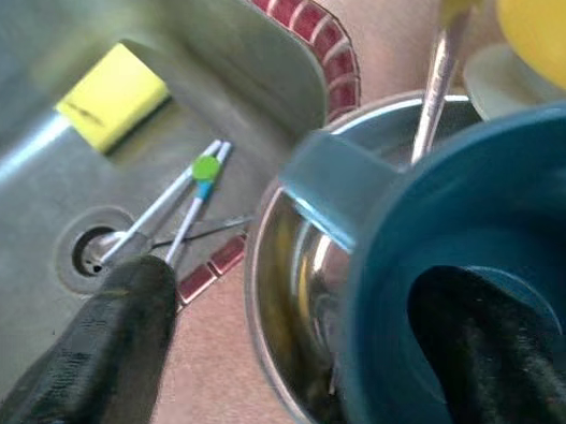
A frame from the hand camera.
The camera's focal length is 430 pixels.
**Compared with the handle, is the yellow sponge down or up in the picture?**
up

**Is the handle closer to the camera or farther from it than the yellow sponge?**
closer

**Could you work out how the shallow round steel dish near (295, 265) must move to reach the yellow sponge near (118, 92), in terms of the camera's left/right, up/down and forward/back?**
left: 14.9 cm, then up: 15.3 cm, then forward: 24.5 cm

